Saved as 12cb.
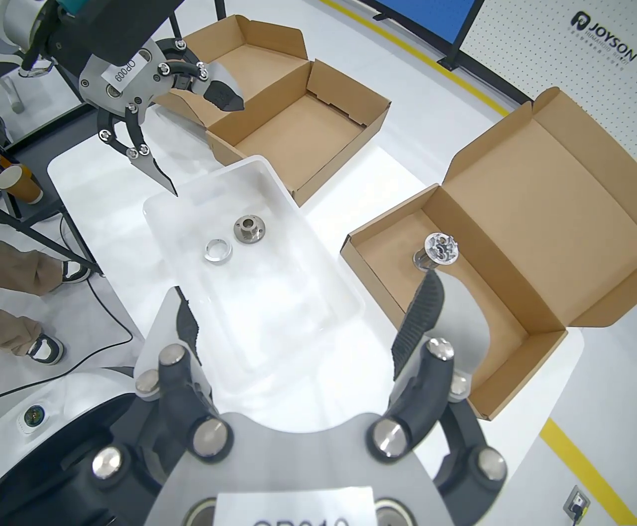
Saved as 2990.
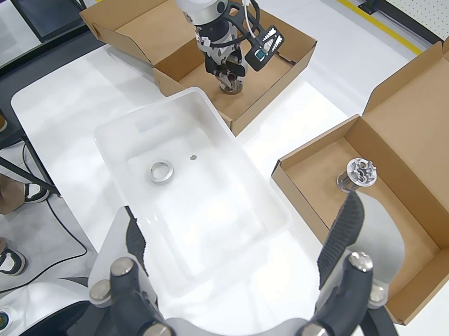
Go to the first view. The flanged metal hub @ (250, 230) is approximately 5.5 centimetres in width.
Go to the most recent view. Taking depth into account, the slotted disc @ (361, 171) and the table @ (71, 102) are 63.8 centimetres apart.
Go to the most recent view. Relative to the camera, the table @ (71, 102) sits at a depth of 46.0 centimetres.
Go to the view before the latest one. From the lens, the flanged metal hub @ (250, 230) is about 41.2 centimetres away.
